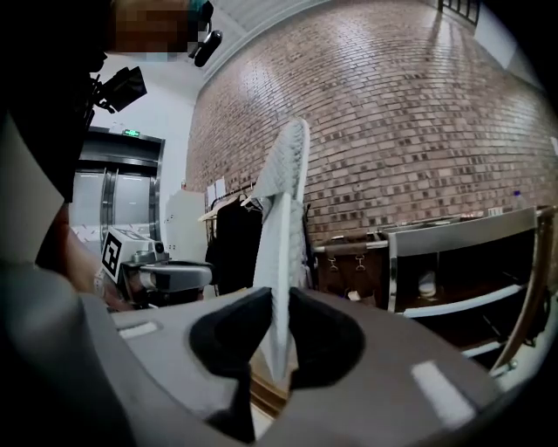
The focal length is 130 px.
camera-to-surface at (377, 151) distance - 71.4 cm
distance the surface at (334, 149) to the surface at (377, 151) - 30.3 cm
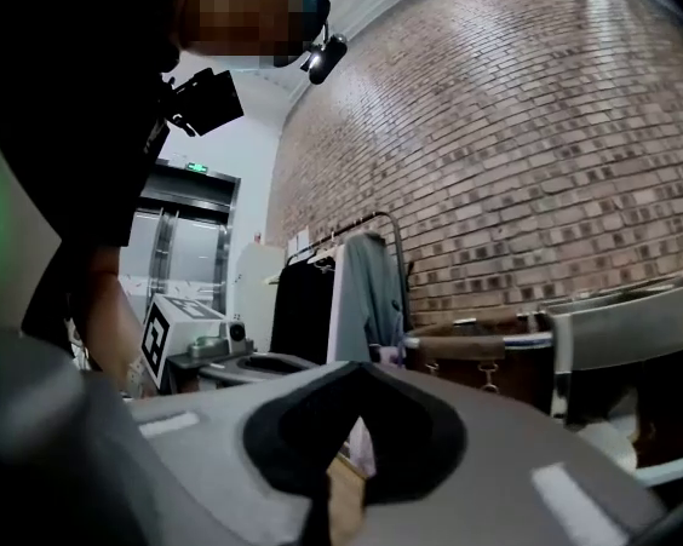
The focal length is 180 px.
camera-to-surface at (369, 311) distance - 54.9 cm
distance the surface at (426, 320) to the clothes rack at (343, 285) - 46.9 cm
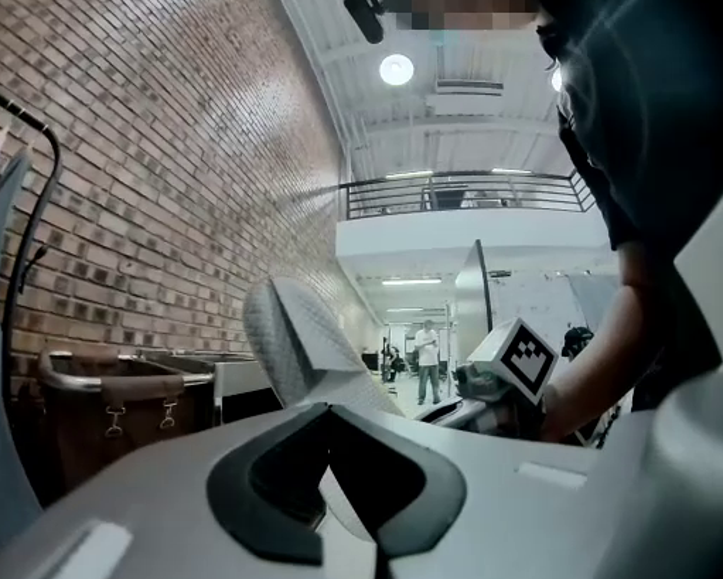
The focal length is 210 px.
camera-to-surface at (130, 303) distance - 48.0 cm
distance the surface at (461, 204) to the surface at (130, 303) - 424.4 cm
